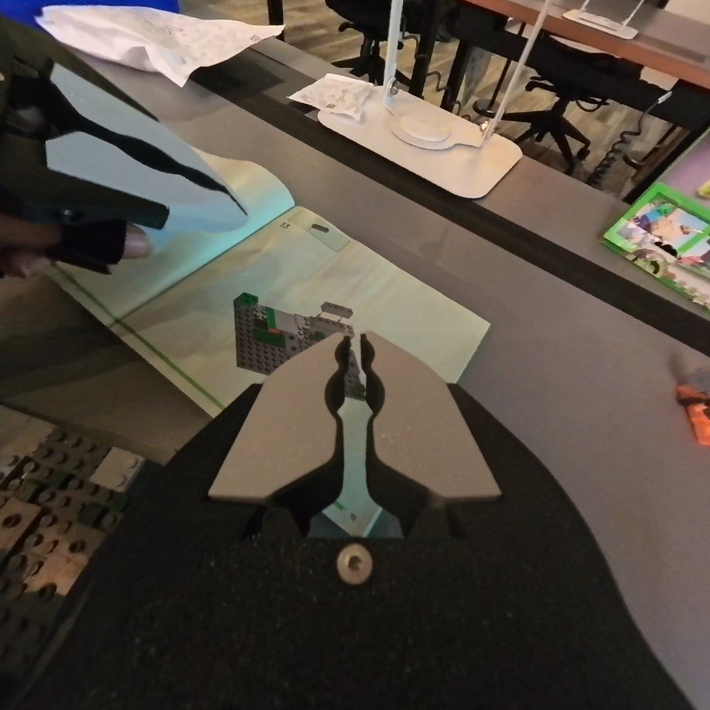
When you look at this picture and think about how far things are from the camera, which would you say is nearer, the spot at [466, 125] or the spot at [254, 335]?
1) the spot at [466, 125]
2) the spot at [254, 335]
2)
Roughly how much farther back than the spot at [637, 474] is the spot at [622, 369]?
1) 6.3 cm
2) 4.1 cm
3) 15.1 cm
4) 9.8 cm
2)
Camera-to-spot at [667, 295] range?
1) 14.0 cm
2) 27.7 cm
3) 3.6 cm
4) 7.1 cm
2)
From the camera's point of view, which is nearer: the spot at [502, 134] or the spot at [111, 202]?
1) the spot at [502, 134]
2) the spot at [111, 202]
2)
